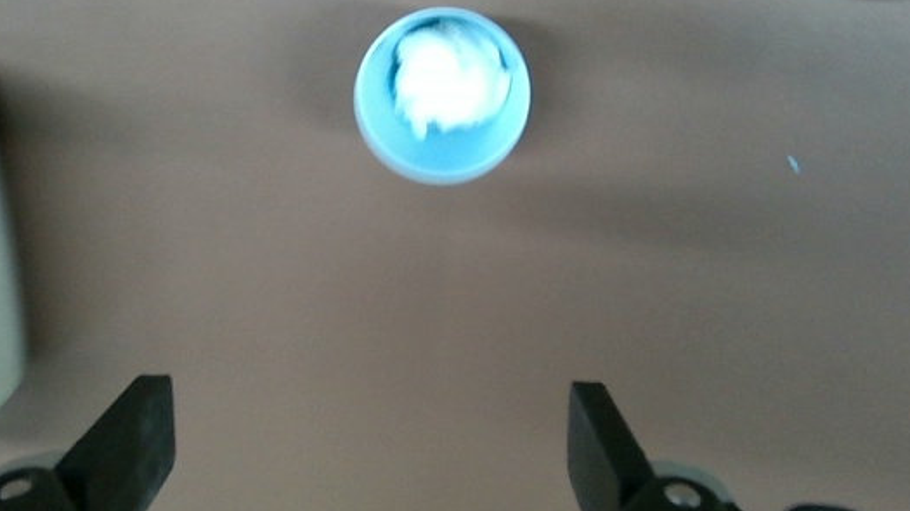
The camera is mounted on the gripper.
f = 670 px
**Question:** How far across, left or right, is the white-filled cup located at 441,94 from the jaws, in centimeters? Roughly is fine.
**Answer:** Right 2 centimeters.

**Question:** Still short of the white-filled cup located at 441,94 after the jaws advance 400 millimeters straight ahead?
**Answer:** No.

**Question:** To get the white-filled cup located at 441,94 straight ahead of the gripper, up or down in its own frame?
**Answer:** Up.

